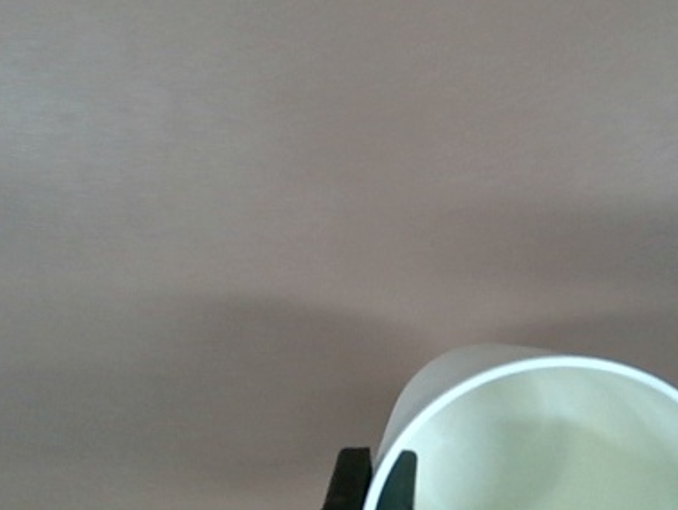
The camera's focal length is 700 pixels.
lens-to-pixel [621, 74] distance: 25.2 cm.
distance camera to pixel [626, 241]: 25.9 cm.
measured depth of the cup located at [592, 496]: 19.1 cm.
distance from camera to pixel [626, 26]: 25.0 cm.
